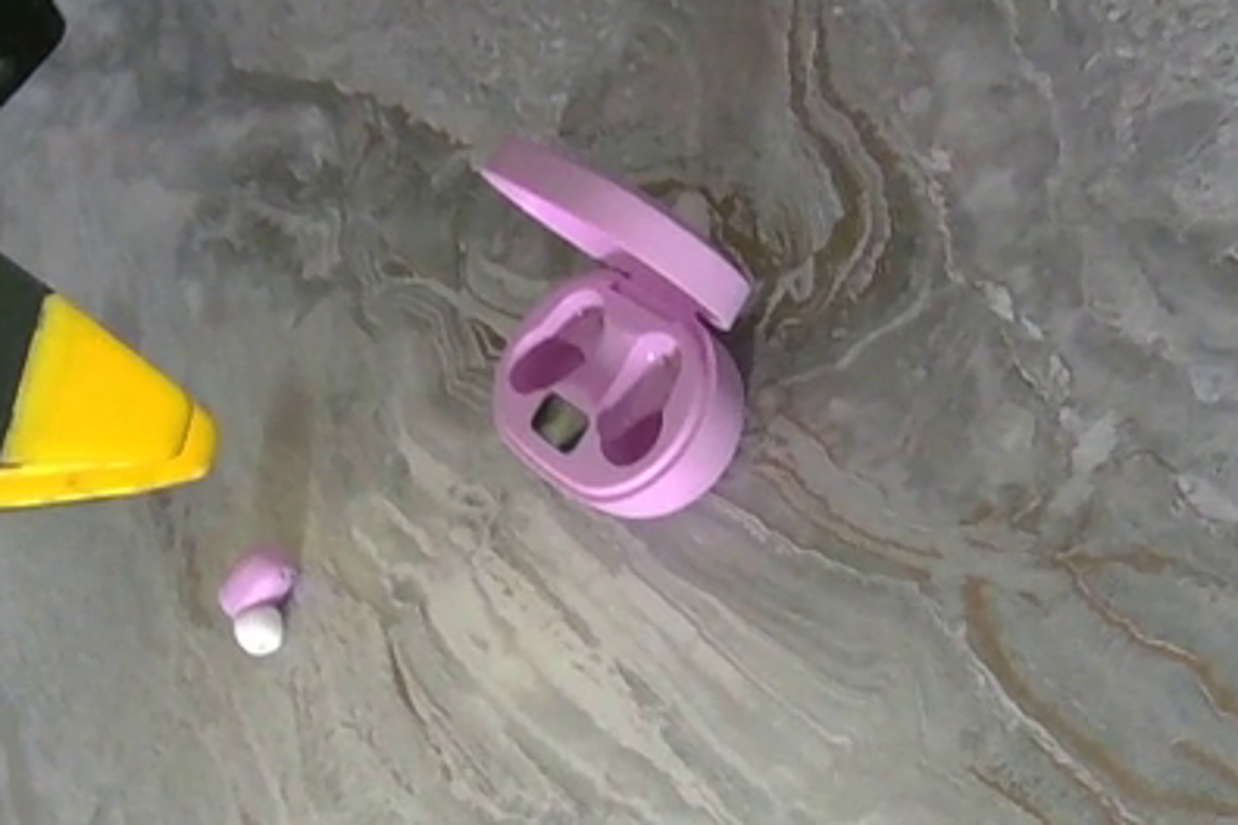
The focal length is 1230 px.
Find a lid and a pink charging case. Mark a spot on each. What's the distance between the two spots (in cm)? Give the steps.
Lid: pixel (598, 214), depth ~ 19.4 cm
Pink charging case: pixel (620, 385), depth ~ 23.0 cm
Offset across the image ~ 2.2 cm
Depth offset = 23.0 - 19.4 = 3.6 cm
Straight-line distance = sqrt(offset across the image**2 + depth offset**2) = sqrt(2.2**2 + 3.6**2) = 4.2 cm
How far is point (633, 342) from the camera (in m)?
0.228
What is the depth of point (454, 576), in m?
0.270
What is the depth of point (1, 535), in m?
0.442
